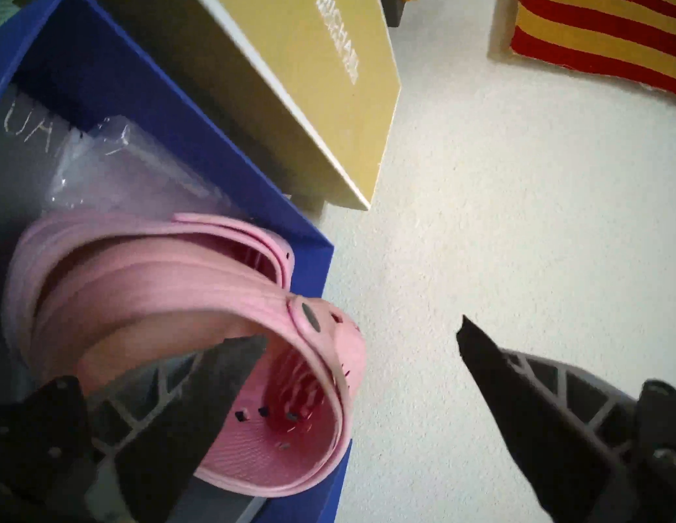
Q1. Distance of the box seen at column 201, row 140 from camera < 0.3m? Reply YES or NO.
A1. YES.

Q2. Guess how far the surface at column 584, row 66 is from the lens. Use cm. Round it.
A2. 33cm.

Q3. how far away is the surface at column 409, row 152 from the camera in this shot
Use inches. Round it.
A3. 15in.

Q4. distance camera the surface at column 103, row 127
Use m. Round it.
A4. 0.13m.

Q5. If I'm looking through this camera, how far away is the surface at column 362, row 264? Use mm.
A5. 375mm.

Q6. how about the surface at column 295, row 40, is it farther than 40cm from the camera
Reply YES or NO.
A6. NO.

